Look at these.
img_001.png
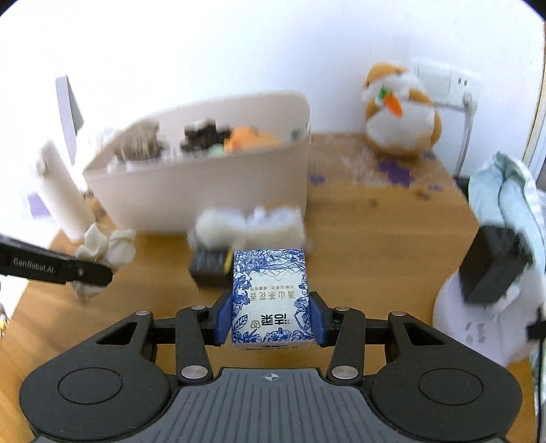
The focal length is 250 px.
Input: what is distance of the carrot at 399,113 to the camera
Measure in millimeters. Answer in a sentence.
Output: From the lens, the carrot at 399,113 is about 323 mm away.
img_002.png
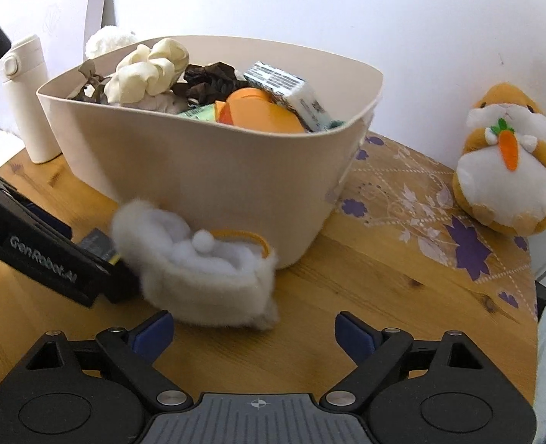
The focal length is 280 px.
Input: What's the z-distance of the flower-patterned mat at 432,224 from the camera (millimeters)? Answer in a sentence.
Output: Looking through the camera, the flower-patterned mat at 432,224 is about 256 mm away.
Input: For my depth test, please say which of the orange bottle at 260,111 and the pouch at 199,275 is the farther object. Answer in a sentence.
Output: Given the orange bottle at 260,111 and the pouch at 199,275, the farther one from the lens is the orange bottle.
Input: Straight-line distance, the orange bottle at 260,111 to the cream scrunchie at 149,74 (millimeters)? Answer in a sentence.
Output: Measured in 3D, the distance from the orange bottle at 260,111 to the cream scrunchie at 149,74 is 102 mm.
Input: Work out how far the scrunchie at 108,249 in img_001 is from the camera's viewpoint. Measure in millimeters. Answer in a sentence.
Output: From where the picture was taken, the scrunchie at 108,249 in img_001 is about 207 mm away.
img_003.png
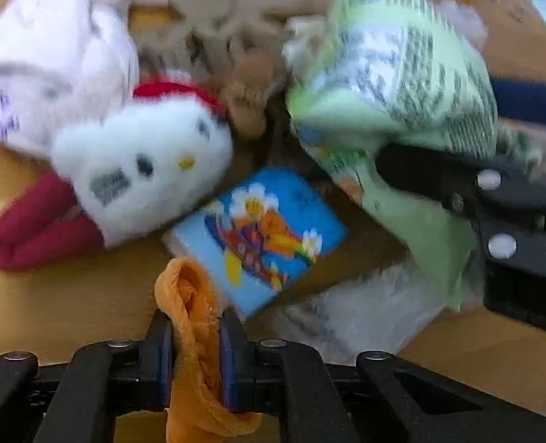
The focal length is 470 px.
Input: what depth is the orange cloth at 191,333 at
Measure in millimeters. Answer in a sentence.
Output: The scene depth at the orange cloth at 191,333 is 120 mm.
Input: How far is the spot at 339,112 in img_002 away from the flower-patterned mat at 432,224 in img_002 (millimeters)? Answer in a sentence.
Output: The 3D distance between the spot at 339,112 in img_002 and the flower-patterned mat at 432,224 in img_002 comes to 143 mm.
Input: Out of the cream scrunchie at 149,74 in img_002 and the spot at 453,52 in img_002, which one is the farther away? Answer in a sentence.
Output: In terms of distance to the camera, between the cream scrunchie at 149,74 in img_002 and the spot at 453,52 in img_002 the larger belongs to the spot at 453,52 in img_002.
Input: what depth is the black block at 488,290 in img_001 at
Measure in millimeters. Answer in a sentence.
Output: The black block at 488,290 in img_001 lies at roughly 152 mm from the camera.
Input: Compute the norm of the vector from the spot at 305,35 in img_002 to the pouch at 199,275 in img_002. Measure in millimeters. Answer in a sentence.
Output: In the real scene, the spot at 305,35 in img_002 and the pouch at 199,275 in img_002 are separated by 356 mm, point to point.
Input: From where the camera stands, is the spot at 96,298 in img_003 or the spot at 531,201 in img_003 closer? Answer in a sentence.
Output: Between the spot at 531,201 in img_003 and the spot at 96,298 in img_003, the nearer to the camera turns out to be the spot at 531,201 in img_003.
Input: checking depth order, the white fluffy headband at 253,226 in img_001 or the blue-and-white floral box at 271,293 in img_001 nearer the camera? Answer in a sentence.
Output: Of the two, the white fluffy headband at 253,226 in img_001 and the blue-and-white floral box at 271,293 in img_001, the one nearest the camera is the blue-and-white floral box.
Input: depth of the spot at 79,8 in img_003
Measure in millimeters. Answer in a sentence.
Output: Relative to the camera, the spot at 79,8 in img_003 sits at a depth of 183 mm.
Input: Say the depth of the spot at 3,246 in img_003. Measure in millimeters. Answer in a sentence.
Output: In camera coordinates, the spot at 3,246 in img_003 has a depth of 158 mm.
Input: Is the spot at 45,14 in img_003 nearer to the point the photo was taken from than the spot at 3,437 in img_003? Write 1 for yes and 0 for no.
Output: 0
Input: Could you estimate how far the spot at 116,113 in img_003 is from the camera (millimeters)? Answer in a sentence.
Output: The spot at 116,113 in img_003 appears at a camera distance of 170 mm.
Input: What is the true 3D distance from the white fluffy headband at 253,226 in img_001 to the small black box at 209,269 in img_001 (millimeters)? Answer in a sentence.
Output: The white fluffy headband at 253,226 in img_001 and the small black box at 209,269 in img_001 are 57 mm apart.
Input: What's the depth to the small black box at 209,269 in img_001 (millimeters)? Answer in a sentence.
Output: Along the camera's viewing axis, the small black box at 209,269 in img_001 is 232 mm out.
